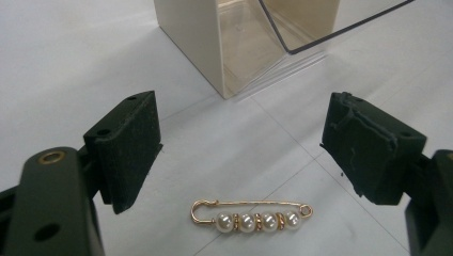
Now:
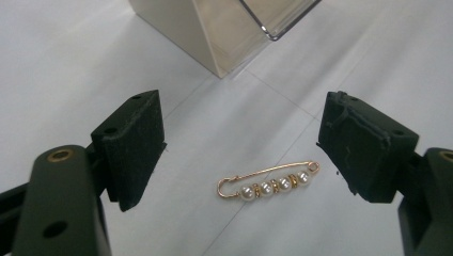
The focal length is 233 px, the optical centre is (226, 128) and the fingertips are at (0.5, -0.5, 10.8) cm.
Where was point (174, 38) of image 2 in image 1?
[189, 53]
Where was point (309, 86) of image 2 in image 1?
[313, 127]
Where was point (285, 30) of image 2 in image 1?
[303, 47]
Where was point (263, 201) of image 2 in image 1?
[241, 237]
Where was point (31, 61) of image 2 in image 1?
[43, 41]
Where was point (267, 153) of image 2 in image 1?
[257, 184]
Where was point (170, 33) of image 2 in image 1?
[186, 47]
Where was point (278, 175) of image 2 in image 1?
[264, 210]
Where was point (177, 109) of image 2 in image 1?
[172, 117]
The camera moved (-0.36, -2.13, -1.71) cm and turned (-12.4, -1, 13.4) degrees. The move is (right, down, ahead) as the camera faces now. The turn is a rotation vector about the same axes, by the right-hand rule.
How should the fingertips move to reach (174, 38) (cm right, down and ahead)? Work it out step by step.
Same point in image 1: (189, 53)
Lens distortion: small
Corrected for the turn = (189, 53) rotated by (12.4, 1, -13.4) degrees = (166, 5)
Disparity in y = 5 − 38 = -33 px
Pixels from centre = 5 − 128 = -123 px
Depth = (focal length × move down − pixels from centre × move ahead) / disparity = (233 × (-2.13) − (-123) × (-1.71)) / (-33) = (-496.29 − 210.33) / (-33) = -706.62 / (-33) = 21.4 cm
Right of the camera = (x − centre x) × depth / focal length = (174 − 226) × 21.4 / 233 = -4.8 cm
Down from the camera = (y − centre y) × depth / focal length = (38 − 128) × 21.4 / 233 = -8.3 cm
Offset = (right, down, depth) − fingertips = (-4.8, -8.3, 21.4) − (0.5, -0.5, 10.8) = (-5.3, -7.8, 10.6) cm
Between the fingers? no
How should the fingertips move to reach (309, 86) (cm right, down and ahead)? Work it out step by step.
Same point in image 1: (313, 127)
Lens distortion: small
Corrected for the turn = (313, 127) rotated by (12.4, 1, -13.4) degrees = (312, 54)
Disparity in y = 54 − 86 = -32 px
Pixels from centre = 54 − 128 = -74 px
Depth = (focal length × move down − pixels from centre × move ahead) / disparity = (233 × (-2.13) − (-74) × (-1.71)) / (-32) = (-496.29 − 126.54) / (-32) = -622.83 / (-32) = 19.5 cm
Right of the camera = (x − centre x) × depth / focal length = (309 − 226) × 19.5 / 233 = 6.9 cm
Down from the camera = (y − centre y) × depth / focal length = (86 − 128) × 19.5 / 233 = -3.5 cm
Offset = (right, down, depth) − fingertips = (6.9, -3.5, 19.5) − (0.5, -0.5, 10.8) = (6.4, -3.0, 8.7) cm
Between the fingers? no
